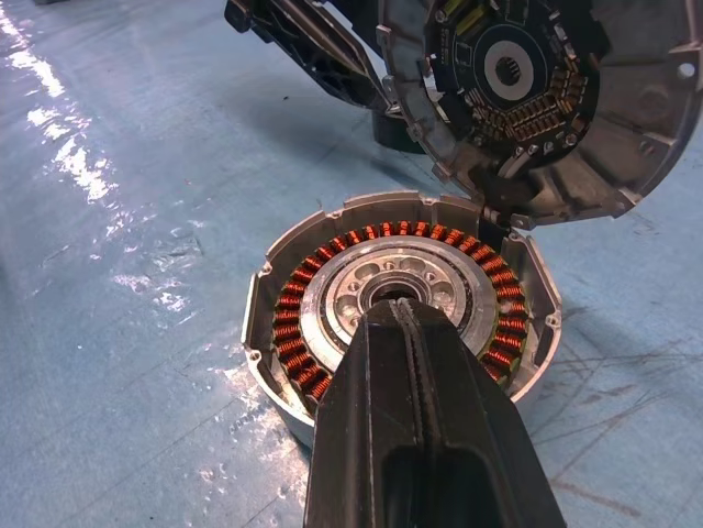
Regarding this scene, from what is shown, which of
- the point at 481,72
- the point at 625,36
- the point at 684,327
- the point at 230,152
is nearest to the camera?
the point at 625,36

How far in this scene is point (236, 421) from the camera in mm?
145

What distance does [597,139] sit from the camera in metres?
0.102

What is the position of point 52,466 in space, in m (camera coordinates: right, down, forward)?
(-0.098, 0.067, 0.143)

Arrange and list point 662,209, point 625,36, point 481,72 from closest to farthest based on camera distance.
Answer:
point 625,36 → point 481,72 → point 662,209

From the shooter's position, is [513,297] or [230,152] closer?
[513,297]

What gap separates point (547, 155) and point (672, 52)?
0.042 meters

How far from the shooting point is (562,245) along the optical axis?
0.179 meters

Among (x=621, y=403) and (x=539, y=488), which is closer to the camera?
(x=539, y=488)

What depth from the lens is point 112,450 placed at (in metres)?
0.144

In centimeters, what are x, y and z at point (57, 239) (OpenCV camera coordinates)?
(-15.4, -1.4, 22.9)

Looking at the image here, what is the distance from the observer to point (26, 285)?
0.207 meters

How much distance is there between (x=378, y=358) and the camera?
0.240ft

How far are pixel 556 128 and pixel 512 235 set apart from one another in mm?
39

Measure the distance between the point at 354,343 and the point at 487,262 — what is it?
0.079 metres

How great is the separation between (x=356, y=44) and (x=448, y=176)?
0.287 feet

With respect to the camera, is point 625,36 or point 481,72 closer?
point 625,36

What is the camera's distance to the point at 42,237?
0.762 feet

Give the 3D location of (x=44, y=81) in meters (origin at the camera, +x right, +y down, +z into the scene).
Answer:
(-0.286, -0.174, 0.405)

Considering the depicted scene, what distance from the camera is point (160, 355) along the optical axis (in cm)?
16.8

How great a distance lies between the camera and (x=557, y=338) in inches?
4.36

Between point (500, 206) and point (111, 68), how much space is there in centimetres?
41.0

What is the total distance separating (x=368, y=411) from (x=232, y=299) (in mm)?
130
